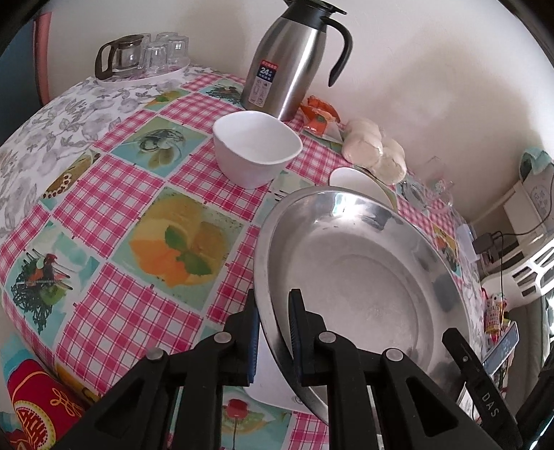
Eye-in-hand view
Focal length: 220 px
Euclidean distance the steel flask located at 292,57 to the checked tablecloth located at 105,208:
373 mm.
nearer item, the steel plate located at 364,291 vs the steel flask located at 292,57:
The steel plate.
camera-to-checked tablecloth located at 105,208 distance:
207 mm.
pixel 202,177 camera distance:
279 mm.
the white square bowl located at 256,147 distance to camera:
330 mm.
